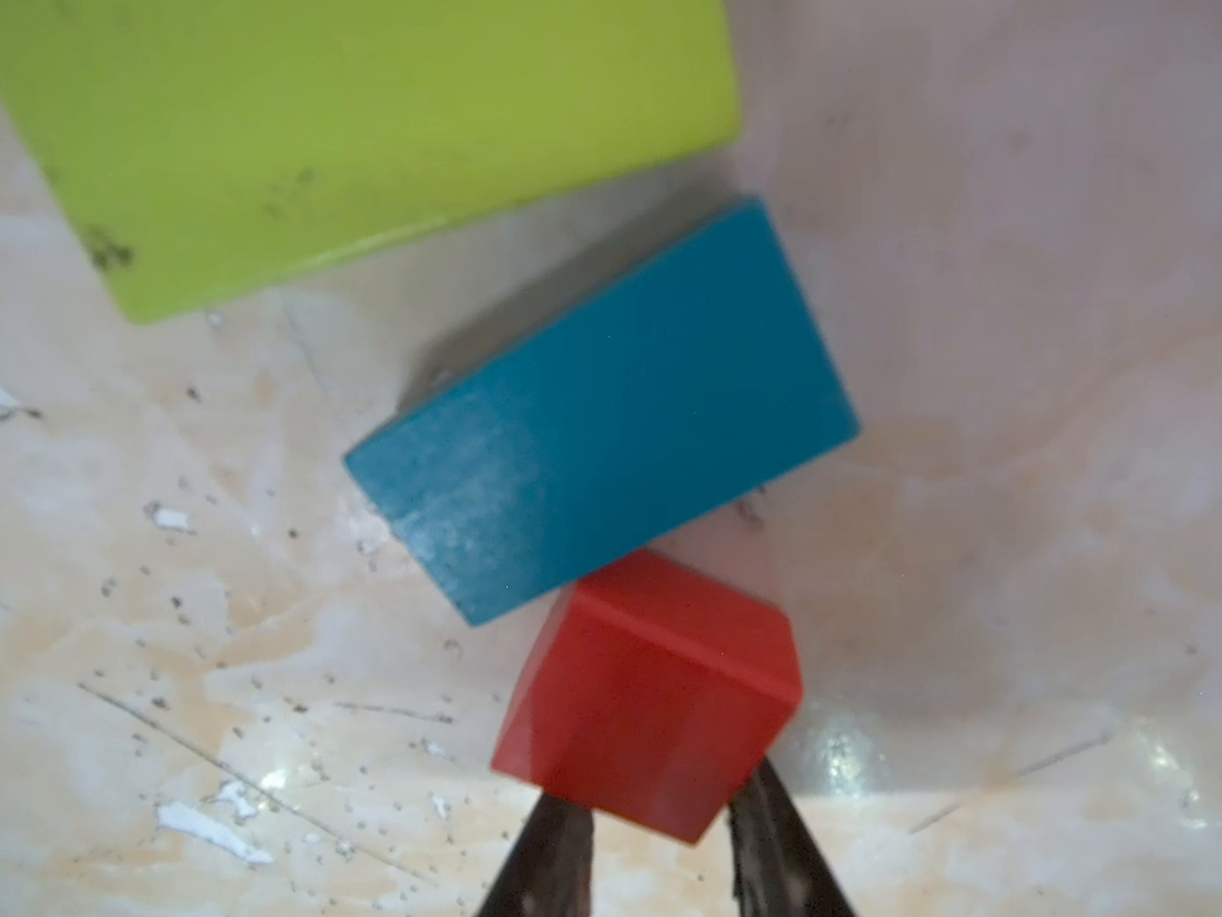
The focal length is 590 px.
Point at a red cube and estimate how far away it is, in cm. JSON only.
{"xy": [660, 684], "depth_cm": 7.1}
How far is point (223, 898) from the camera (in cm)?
11.6
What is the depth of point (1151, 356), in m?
0.068
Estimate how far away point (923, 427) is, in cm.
7.3
